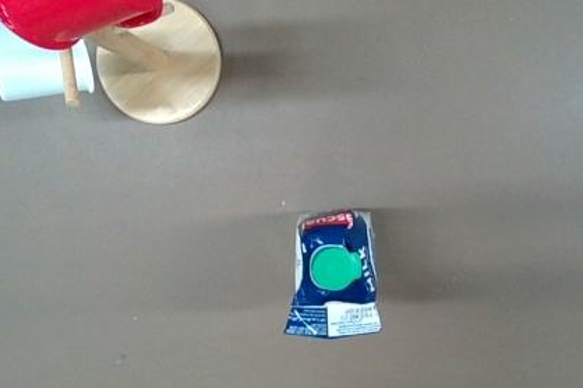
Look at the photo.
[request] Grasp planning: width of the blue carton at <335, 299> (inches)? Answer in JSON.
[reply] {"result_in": 2.3}
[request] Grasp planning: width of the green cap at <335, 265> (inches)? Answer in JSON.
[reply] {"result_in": 1.4}
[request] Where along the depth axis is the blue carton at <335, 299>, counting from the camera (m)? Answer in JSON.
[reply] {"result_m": 0.387}
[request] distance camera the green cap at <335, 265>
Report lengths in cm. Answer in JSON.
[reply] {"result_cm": 38.2}
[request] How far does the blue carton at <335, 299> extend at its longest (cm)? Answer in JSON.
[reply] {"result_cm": 9.4}
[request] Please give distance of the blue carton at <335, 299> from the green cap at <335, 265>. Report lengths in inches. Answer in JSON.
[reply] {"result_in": 1.0}
